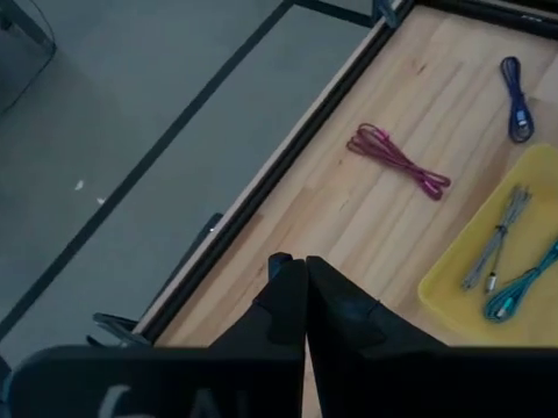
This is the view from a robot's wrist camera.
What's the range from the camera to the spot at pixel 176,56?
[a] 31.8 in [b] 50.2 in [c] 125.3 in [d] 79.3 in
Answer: [d]
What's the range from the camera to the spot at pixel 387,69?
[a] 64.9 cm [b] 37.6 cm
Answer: [a]
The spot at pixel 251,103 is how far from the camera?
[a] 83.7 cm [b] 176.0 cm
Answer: [b]
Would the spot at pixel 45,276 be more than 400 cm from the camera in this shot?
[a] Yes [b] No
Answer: [b]
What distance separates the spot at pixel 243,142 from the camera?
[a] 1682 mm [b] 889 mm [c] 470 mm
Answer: [a]
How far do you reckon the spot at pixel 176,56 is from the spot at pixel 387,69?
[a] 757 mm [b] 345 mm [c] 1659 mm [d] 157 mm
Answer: [c]
